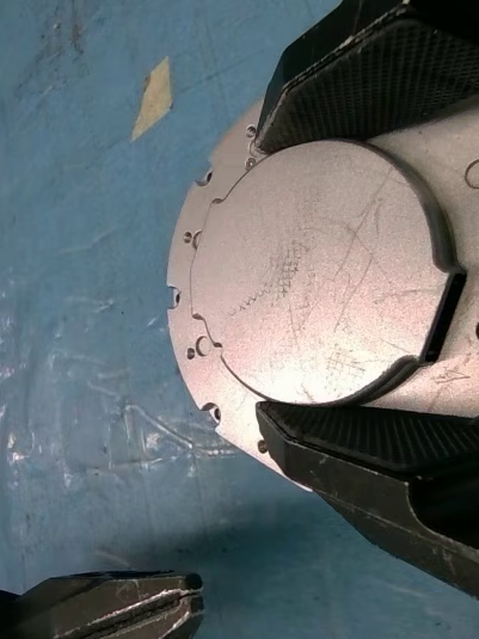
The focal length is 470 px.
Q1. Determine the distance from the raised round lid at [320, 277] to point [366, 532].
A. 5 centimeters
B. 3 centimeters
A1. A

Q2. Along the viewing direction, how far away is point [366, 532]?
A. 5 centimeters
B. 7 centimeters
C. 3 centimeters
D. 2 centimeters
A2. B

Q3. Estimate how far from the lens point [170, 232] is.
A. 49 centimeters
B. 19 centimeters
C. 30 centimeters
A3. B

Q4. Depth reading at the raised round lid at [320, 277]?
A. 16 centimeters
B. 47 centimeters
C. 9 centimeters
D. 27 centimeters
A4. C

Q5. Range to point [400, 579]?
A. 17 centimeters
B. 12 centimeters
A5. B

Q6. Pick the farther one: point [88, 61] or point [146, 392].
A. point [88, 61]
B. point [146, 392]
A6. A

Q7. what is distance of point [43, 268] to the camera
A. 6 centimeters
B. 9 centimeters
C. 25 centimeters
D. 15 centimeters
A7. C

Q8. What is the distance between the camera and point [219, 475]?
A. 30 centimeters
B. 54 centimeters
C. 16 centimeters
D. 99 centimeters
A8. C

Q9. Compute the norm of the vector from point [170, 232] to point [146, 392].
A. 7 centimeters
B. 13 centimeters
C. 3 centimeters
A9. A

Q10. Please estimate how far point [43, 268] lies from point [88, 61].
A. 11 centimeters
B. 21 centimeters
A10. A

